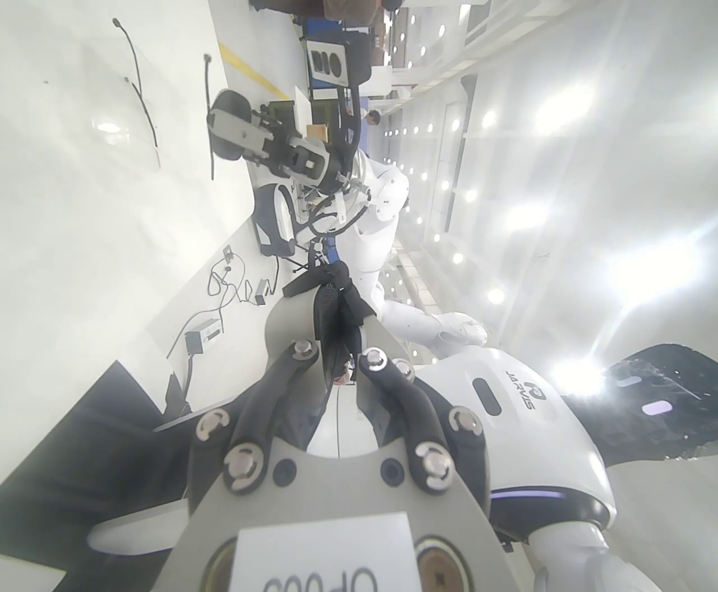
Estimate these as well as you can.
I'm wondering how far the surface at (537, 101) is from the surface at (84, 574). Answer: Approximately 250.9 in
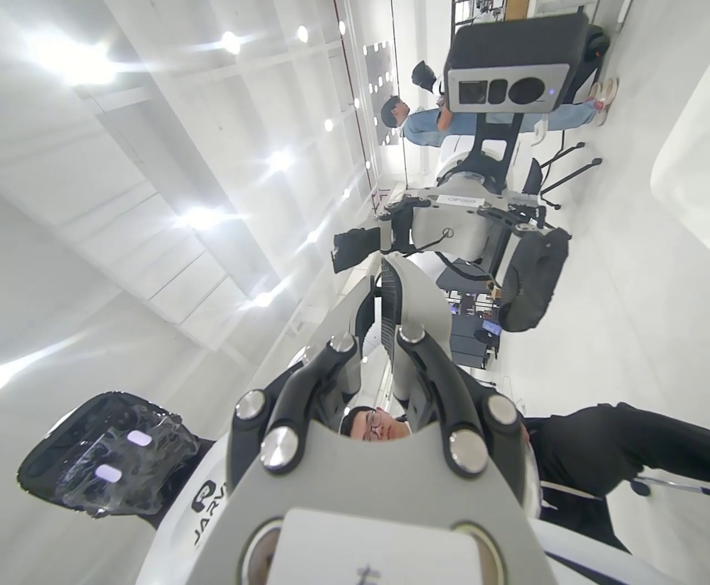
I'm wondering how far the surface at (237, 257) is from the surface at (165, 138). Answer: Approximately 62.8 in
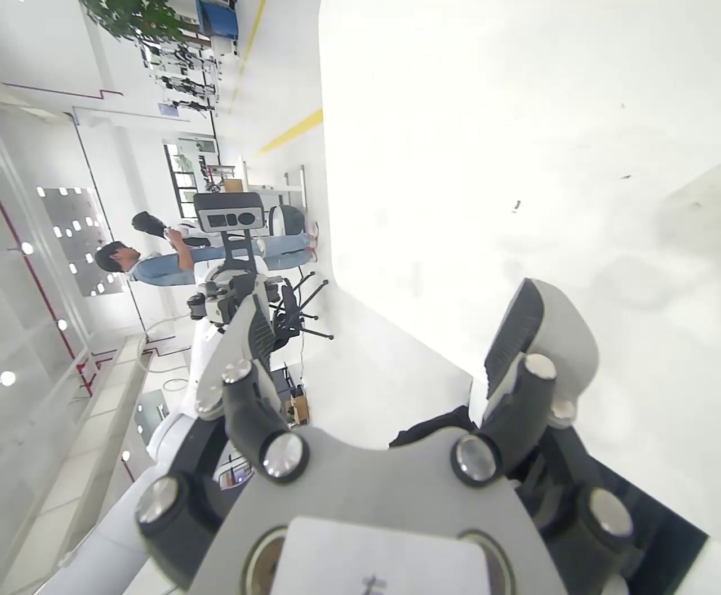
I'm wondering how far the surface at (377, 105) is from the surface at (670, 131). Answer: Approximately 13.8 in
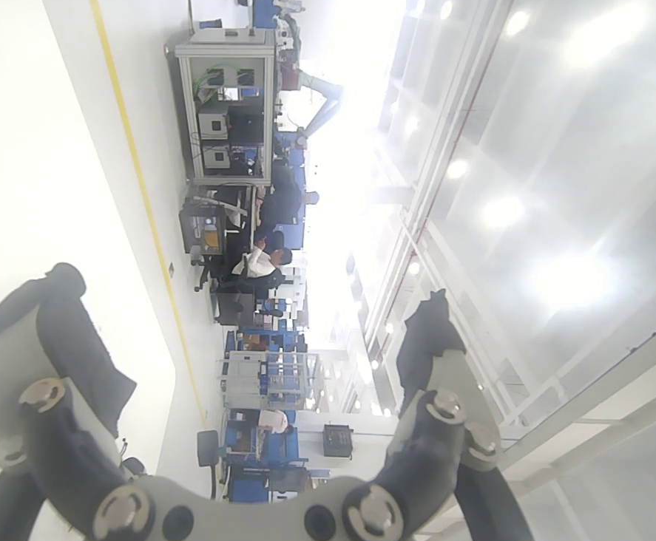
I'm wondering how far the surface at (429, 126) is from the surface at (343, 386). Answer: Approximately 233.9 in
